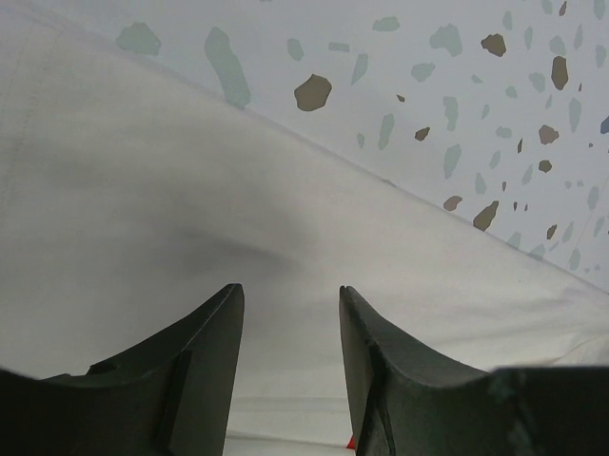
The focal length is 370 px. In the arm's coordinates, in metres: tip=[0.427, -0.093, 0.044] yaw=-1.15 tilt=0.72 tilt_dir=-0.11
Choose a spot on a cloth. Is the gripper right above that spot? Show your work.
Cloth: at (150, 195)
Spot straight below the gripper: (264, 267)
Error right in the picture ≈ -0.047 m
Error up in the picture ≈ 0.037 m
Picture right, in the arm's axes = (cos(yaw), sin(yaw)) = (cos(-1.15), sin(-1.15)) = (0.408, -0.913)
Picture up, in the arm's axes = (-sin(yaw), cos(yaw)) = (0.913, 0.408)
Move = error right × picture right + error up × picture up = -0.047 × (0.408, -0.913) + 0.037 × (0.913, 0.408) = (0.015, 0.058) m
Goal = tip + move = (0.427, -0.093) + (0.015, 0.058) = (0.442, -0.035) m
Distance to move = √(0.015² + 0.058²) = 0.060 m
Lined up (within 0.02 m)? 0.060 ≥ 0.02, so no
